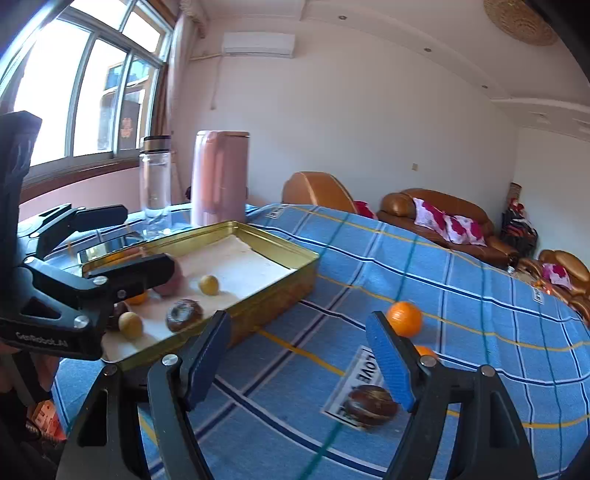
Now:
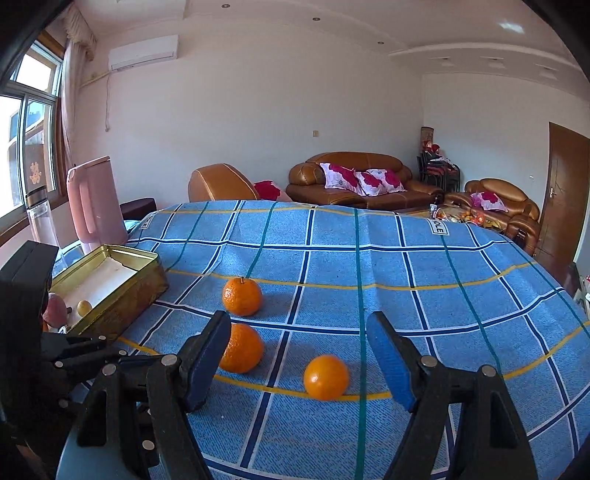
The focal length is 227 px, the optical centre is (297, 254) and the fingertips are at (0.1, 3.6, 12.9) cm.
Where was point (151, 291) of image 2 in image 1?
[302, 290]
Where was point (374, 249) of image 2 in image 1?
[493, 302]
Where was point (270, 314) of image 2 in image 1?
[423, 340]
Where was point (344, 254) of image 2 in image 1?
[472, 301]
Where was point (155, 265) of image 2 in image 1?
[314, 265]
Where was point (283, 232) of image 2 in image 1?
[425, 267]
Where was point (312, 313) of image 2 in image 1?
[454, 347]
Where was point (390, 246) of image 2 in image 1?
[504, 302]
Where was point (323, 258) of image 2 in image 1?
[456, 300]
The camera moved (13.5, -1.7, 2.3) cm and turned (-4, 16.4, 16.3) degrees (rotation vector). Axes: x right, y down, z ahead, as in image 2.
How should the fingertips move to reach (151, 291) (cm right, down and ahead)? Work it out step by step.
Same point in image 1: (302, 290)
Lens distortion: too large to triangulate
Depth ≈ 26.0 cm
Right of the camera ≈ -20.1 cm
Down from the camera ≈ 5.1 cm
Offset = (right, down, depth) - fingertips = (-20.1, 5.1, 26.0) - (0.1, 3.6, 12.9) = (-20.2, 1.5, 13.1) cm
Between the fingers? no
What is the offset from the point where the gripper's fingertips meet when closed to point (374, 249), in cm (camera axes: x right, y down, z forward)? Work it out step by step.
Same point in image 1: (493, 302)
Lens distortion: too large to triangulate
Depth ≈ 33.6 cm
Right of the camera ≈ 11.8 cm
Down from the camera ≈ -0.7 cm
Offset = (right, down, depth) - fingertips = (11.8, -0.7, 33.6) - (0.1, 3.6, 12.9) = (11.7, -4.3, 20.7) cm
Between the fingers? no
